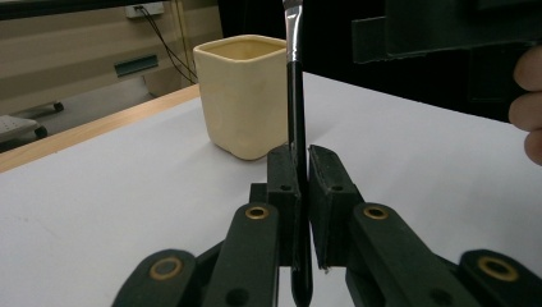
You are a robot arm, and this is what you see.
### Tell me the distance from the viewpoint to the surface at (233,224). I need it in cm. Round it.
7cm.

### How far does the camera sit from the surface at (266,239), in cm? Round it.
6cm.

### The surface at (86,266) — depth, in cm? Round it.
20cm.

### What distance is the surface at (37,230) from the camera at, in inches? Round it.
9in.

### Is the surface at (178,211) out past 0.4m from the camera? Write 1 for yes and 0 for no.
0

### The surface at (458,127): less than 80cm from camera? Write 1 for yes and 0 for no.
1

